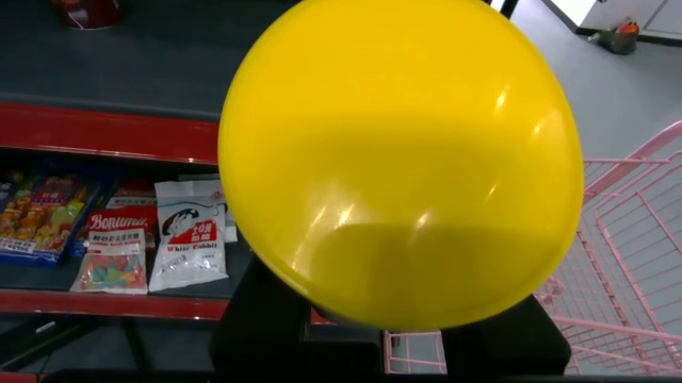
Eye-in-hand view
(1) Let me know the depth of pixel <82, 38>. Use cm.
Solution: 39.7 cm
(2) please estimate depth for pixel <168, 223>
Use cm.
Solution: 67.7 cm
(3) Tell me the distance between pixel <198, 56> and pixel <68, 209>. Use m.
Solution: 0.512 m
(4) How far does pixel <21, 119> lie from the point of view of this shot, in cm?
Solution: 31.3 cm
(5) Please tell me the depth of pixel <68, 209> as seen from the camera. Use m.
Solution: 0.688 m
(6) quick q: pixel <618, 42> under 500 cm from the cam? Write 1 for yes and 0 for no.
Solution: 1
